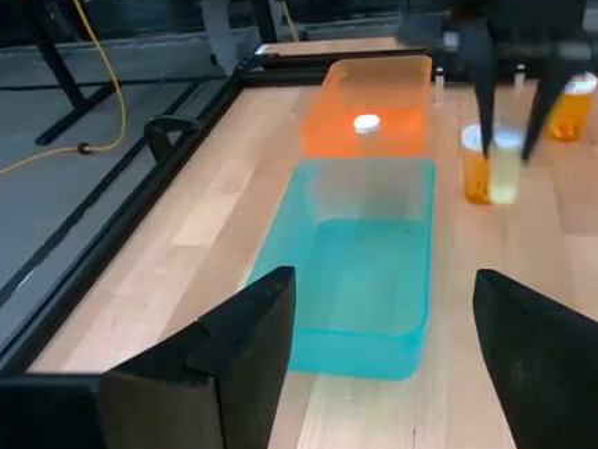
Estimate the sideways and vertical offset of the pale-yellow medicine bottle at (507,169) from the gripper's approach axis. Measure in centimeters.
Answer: right by 12 / down by 3
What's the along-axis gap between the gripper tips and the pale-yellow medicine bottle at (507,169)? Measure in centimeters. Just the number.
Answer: 25
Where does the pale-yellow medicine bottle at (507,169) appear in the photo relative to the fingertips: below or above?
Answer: above
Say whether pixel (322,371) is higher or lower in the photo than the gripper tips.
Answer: lower
